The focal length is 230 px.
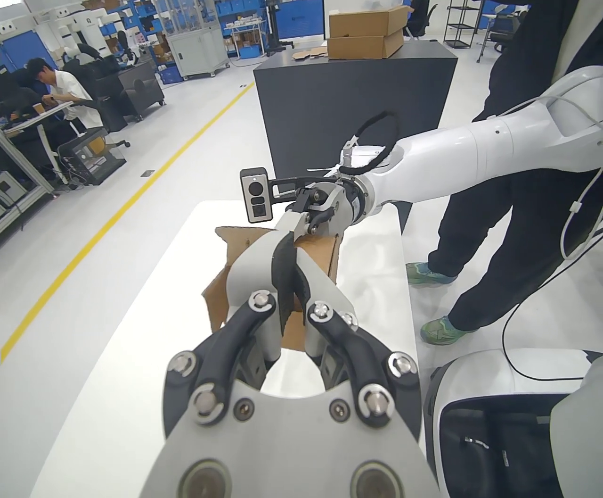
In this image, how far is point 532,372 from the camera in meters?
0.564

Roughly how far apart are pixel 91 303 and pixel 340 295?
178.6 centimetres

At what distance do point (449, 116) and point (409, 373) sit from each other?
316.4cm

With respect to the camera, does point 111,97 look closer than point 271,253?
No

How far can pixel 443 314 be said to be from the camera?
104.9 centimetres

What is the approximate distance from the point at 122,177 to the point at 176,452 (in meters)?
3.002

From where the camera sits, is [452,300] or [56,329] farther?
[56,329]

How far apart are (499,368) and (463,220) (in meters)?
0.475

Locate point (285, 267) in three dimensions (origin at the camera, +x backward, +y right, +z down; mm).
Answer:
(-114, -4, 8)

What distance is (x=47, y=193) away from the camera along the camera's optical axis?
7.191ft

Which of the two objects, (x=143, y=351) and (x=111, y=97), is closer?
(x=143, y=351)

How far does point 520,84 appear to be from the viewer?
0.405 metres

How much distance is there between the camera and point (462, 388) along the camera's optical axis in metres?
0.617

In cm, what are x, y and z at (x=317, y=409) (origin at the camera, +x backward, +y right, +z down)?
(-5.8, 0.6, 4.1)

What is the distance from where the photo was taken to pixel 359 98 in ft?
2.766

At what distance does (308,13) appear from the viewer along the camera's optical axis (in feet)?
15.487

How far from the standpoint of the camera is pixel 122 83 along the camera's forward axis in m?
3.008
